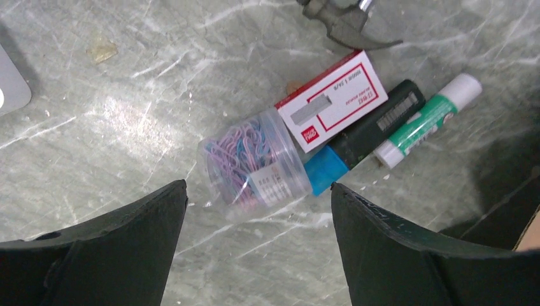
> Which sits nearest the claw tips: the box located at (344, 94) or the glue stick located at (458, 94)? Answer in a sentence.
If you compare the box located at (344, 94) and the glue stick located at (458, 94), the one nearest the gripper jaws is the box.
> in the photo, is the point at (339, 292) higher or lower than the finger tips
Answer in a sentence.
The point at (339, 292) is lower in the photo.
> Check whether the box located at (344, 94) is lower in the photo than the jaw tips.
No.
